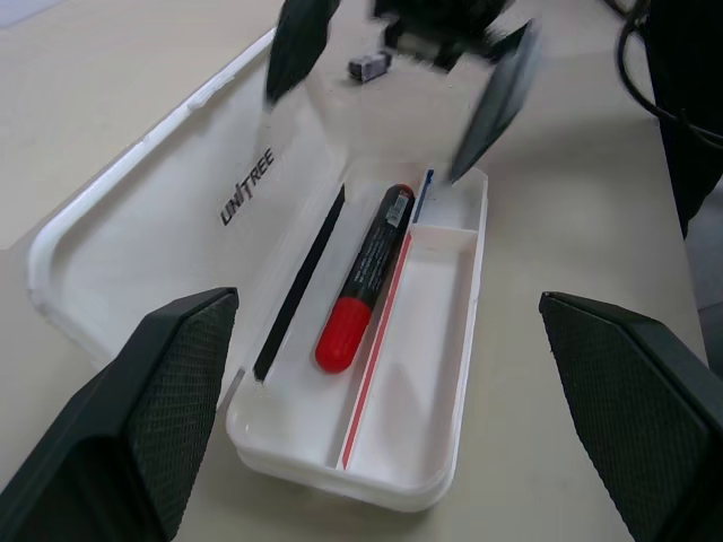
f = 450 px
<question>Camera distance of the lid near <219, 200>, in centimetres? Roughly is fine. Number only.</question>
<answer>19</answer>
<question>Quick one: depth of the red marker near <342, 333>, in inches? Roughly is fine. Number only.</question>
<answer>8</answer>
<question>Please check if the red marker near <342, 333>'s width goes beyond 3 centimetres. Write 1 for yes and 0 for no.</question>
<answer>0</answer>
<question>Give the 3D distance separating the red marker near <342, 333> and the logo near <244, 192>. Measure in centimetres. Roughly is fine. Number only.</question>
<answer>8</answer>
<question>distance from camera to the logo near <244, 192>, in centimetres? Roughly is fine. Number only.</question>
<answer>21</answer>
